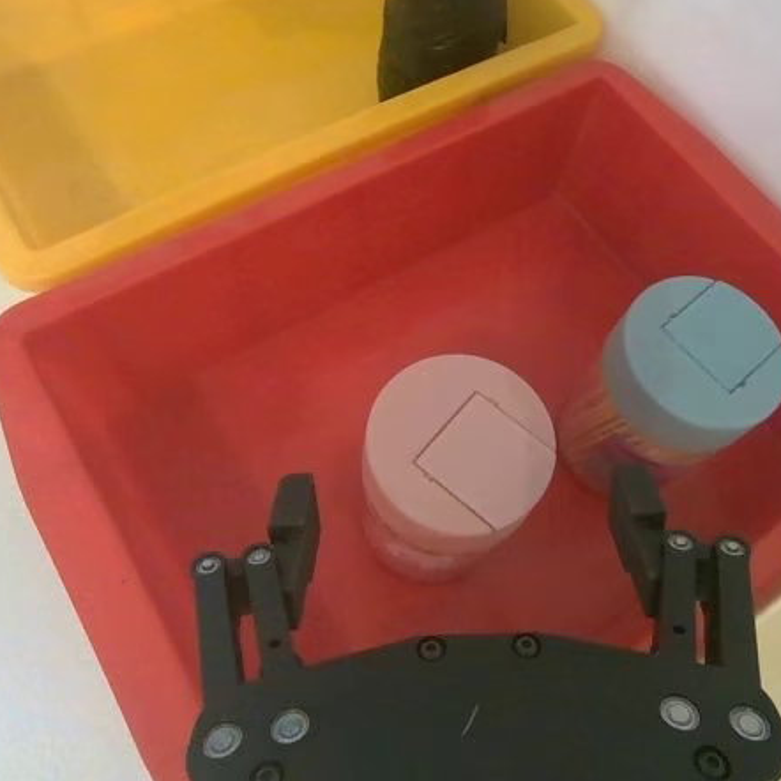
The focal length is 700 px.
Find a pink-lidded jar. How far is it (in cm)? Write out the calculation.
Pixel: (458, 453)
Opposite edges: (363, 468), (553, 468)
Size in the image = 553 - 363 = 190 px
True size ~ 4.8 cm
Distance from the camera = focal length * true size / size in the image = 700 * 4.8 / 190 = 17.7 cm
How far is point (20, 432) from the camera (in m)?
0.179
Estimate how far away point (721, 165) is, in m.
0.247
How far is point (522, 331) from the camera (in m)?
0.284
